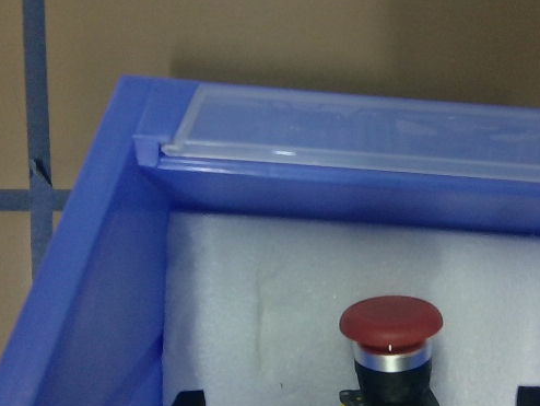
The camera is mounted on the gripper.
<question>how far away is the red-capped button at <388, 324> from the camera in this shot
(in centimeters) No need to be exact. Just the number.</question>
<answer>18</answer>
